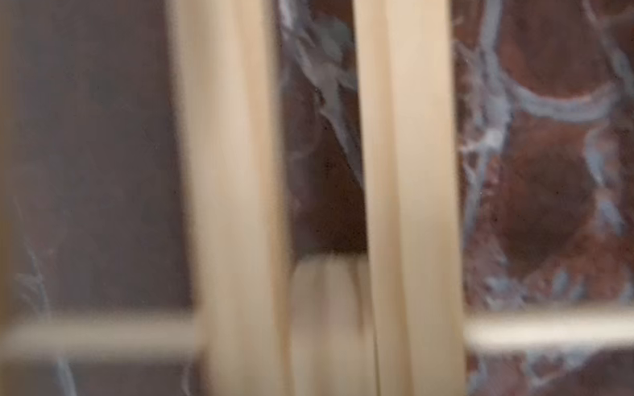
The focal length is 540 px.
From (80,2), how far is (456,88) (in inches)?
3.70

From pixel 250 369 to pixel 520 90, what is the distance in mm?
67

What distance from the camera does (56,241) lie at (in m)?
0.153

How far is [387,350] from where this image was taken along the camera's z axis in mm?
92

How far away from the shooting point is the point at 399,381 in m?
0.093

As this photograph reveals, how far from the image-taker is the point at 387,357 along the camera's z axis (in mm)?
92

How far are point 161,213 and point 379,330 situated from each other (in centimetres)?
6.9

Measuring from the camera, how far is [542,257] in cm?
10.7

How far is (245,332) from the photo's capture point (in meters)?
0.096

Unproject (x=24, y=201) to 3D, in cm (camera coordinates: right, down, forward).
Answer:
(-8.1, 0.0, 15.4)

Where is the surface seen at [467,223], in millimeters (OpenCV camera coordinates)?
(30, 4, 110)

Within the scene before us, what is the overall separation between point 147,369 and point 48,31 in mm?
86

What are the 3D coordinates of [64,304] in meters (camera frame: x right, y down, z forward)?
(-0.070, 0.026, 0.157)

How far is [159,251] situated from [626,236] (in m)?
0.105

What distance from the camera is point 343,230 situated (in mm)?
121

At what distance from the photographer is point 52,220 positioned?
0.498ft

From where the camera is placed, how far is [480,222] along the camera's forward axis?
109 millimetres

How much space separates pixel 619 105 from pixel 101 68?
0.116 meters
